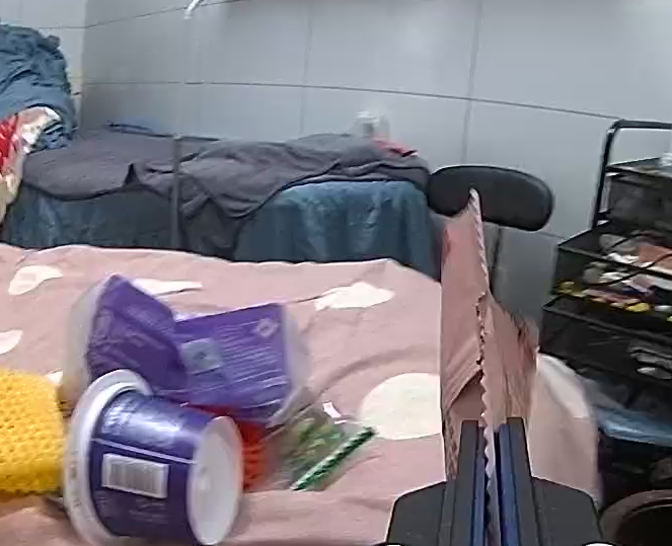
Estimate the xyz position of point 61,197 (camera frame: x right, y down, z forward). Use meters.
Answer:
(-0.736, -0.196, 1.531)

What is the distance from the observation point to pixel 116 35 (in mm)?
2709

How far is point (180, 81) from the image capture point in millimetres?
2363

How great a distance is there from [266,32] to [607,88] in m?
1.18

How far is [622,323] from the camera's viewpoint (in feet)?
2.31

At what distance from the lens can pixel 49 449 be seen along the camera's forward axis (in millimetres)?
289

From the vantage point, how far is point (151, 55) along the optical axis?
8.180ft

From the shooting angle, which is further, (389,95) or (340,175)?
(389,95)

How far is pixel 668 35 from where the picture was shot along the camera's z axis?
1.13 meters

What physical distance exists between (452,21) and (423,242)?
0.58 m

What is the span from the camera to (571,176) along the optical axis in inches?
53.38

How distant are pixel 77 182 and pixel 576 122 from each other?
1.23m

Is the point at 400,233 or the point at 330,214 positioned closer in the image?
the point at 330,214

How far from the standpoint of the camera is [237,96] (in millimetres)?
2125

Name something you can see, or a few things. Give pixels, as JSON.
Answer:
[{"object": "pink pouch", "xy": [477, 330]}]

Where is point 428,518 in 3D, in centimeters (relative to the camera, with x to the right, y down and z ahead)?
(1.3, 3.8, 9.2)

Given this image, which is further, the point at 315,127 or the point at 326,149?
the point at 315,127

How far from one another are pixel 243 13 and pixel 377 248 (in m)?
1.19
